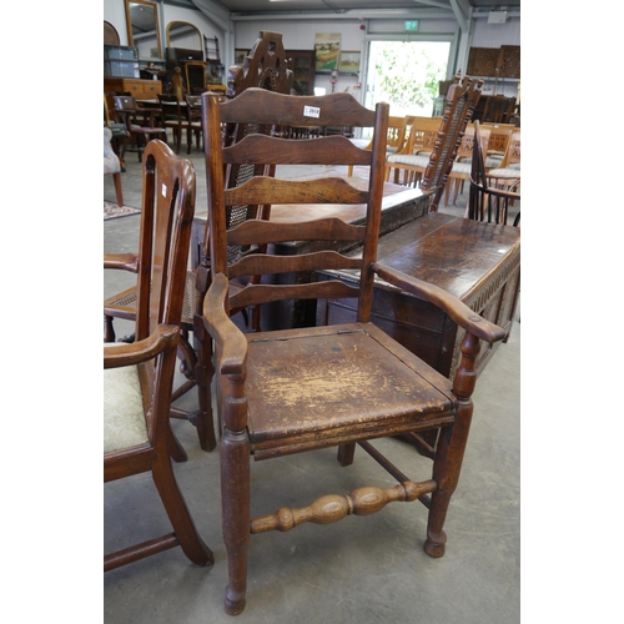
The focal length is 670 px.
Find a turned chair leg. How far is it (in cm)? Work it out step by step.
Position in the image: (451, 448)
Edge pixels: (431, 555), (473, 336)
Size in pixels = √((473 − 431)² + (555 − 336)²) = 223 px
Real size ≈ 57.8 cm
Distance from the camera = focal length × real size / size in pixels = 670 × 57.8 / 223 = 173.7 cm
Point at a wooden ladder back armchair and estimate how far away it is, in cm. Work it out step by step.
Position in the image: (320, 358)
Edge pixels: (282, 96), (380, 538)
Size in pixels = √((380 − 282)² + (538 − 96)²) = 453 px
Real size ≈ 117.9 cm
Distance from the camera = focal length × real size / size in pixels = 670 × 117.9 / 453 = 174.4 cm
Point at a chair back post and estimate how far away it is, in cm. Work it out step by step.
Position in the image: (372, 210)
Edge pixels: (365, 322), (382, 102)
Size in pixels = √((382 − 365)² + (322 − 102)²) = 221 px
Real size ≈ 64.8 cm
Distance from the camera = focal length × real size / size in pixels = 670 × 64.8 / 221 = 196.5 cm
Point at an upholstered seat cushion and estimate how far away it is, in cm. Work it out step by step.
Position in the image: (122, 408)
Edge pixels: (117, 343), (125, 447)
Size in pixels = √((125 − 117)² + (447 − 343)²) = 104 px
Real size ≈ 24.7 cm
Distance from the camera = focal length × real size / size in pixels = 670 × 24.7 / 104 = 159.1 cm
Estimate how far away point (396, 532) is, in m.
1.95
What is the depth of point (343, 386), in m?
1.71
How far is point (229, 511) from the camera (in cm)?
157.8
